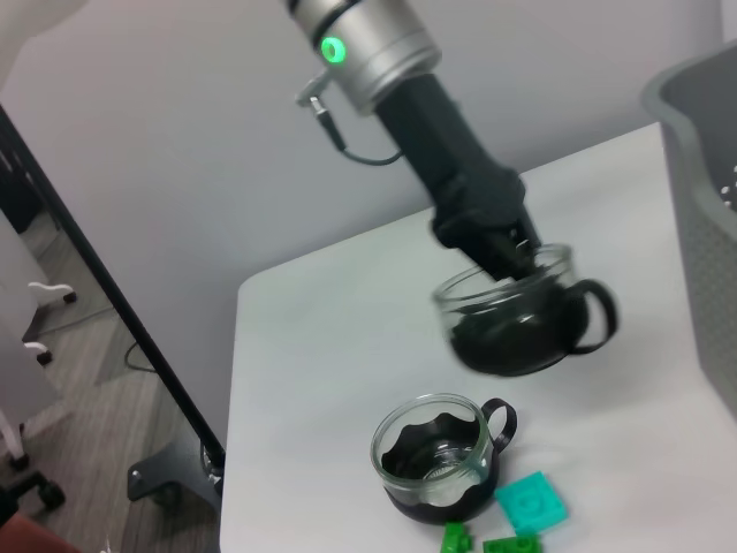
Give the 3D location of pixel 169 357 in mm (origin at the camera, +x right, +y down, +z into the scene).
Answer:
(-256, 97, 872)

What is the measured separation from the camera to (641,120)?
805 millimetres

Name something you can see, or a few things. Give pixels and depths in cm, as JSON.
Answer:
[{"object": "upright teacup", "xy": [438, 455], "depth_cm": 45.2}, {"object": "tilted teacup", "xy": [518, 312], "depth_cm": 37.9}]

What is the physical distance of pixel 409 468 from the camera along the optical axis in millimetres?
450

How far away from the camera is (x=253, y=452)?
54.5 centimetres

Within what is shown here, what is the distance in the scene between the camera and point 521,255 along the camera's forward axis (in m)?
0.407

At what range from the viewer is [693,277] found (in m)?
0.399

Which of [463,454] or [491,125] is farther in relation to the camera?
[491,125]

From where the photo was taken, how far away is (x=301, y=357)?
0.630 m

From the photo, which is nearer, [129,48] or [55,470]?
[129,48]

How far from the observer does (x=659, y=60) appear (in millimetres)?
773

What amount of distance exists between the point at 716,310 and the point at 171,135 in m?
0.556

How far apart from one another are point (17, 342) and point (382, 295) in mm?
1752

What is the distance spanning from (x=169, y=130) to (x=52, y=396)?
1.695 meters

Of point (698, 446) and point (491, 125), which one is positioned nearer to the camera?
point (698, 446)

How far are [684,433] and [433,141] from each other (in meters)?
0.231

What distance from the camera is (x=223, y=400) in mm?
909

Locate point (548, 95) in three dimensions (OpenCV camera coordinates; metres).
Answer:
(0.191, -0.204, 0.775)
